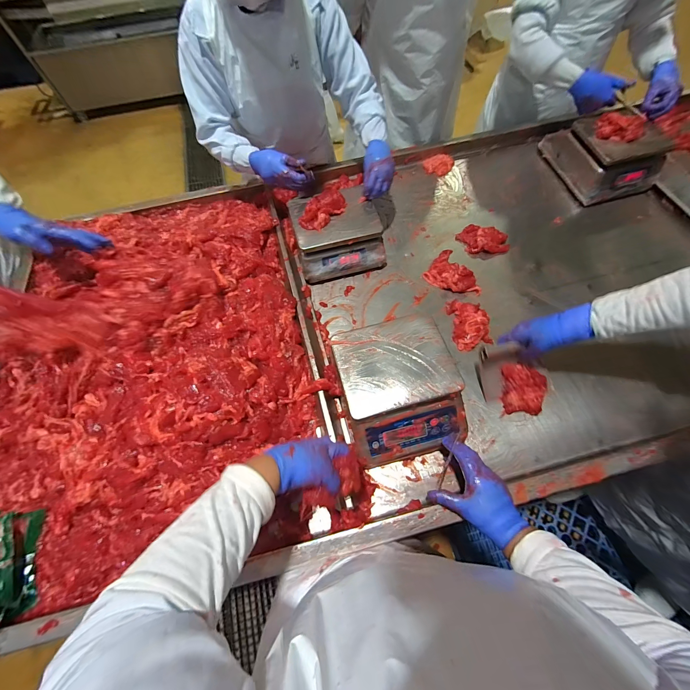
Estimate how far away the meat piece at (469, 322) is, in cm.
74.4
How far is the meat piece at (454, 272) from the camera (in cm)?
81.6
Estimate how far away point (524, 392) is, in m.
0.617
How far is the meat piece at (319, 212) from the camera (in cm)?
77.9
